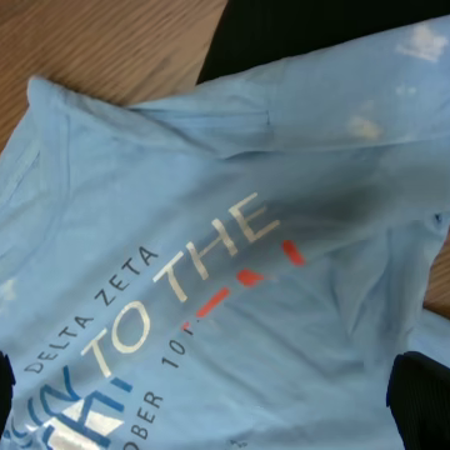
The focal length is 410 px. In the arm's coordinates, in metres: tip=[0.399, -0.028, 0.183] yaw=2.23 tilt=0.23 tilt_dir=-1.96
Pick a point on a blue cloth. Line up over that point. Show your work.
Blue cloth: pixel (230, 211)
Going straight down, the gripper lands at: (233, 211)
Offset right in the image ≈ -0.002 m
Offset up in the image ≈ -0.001 m
Image right, in the arm's axes = (cos(yaw), sin(yaw)) = (cos(2.23), sin(2.23)) = (-0.612, 0.790)
Image up, in the arm's axes = (-sin(yaw), cos(yaw)) = (-0.790, -0.612)
Move = offset right · image right + offset up · image up = -0.002 · (-0.612, 0.790) + (-0.001) · (-0.790, -0.612) = (0.002, -0.001) m
Target = tip + move = (0.399, -0.028) + (0.002, -0.001) = (0.401, -0.029) m
Length of the move = √(0.002² + (-0.001)²) = 0.002 m
Already lined up (within 0.02 m)? 0.002 < 0.02, so yes
